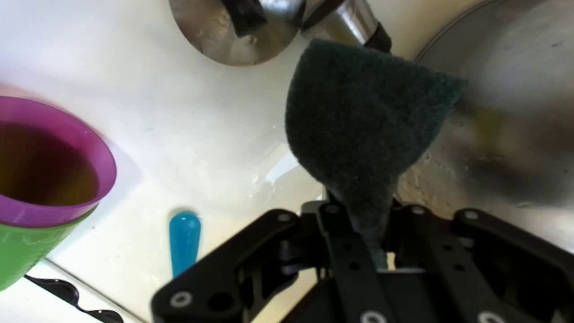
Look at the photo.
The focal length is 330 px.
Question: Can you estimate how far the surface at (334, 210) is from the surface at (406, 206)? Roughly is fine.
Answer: ~3 cm

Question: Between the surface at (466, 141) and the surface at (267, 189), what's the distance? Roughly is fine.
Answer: ~13 cm

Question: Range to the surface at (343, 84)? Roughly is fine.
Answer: ~13 cm

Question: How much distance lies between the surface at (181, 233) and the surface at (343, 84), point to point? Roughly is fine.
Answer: ~17 cm

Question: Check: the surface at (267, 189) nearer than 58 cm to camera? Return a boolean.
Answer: True

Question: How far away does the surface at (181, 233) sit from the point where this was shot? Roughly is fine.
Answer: ~24 cm

